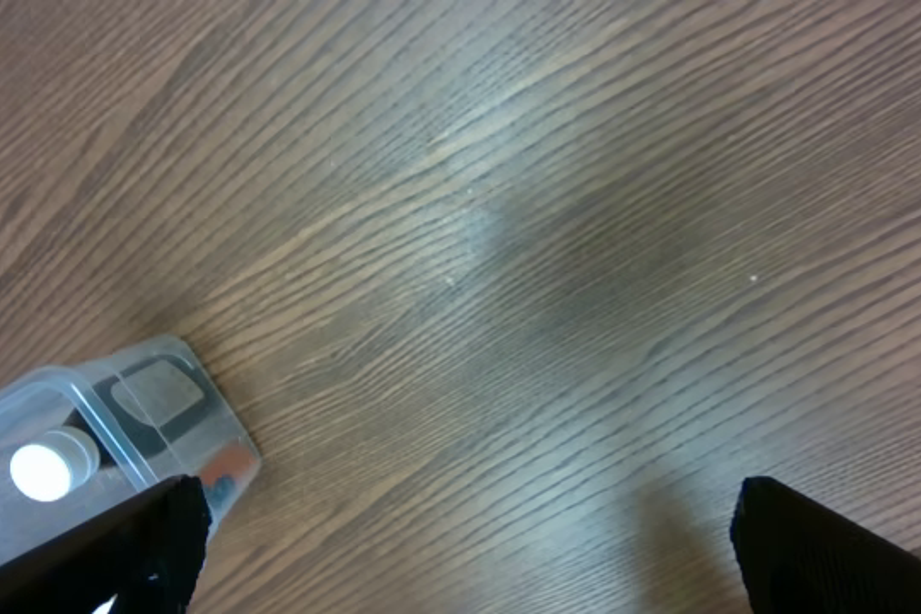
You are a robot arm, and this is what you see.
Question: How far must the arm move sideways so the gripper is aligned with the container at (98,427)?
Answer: Left: 17.7 cm.

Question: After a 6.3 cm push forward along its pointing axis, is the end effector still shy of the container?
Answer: Yes.

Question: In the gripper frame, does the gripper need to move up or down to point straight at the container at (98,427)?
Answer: Down.

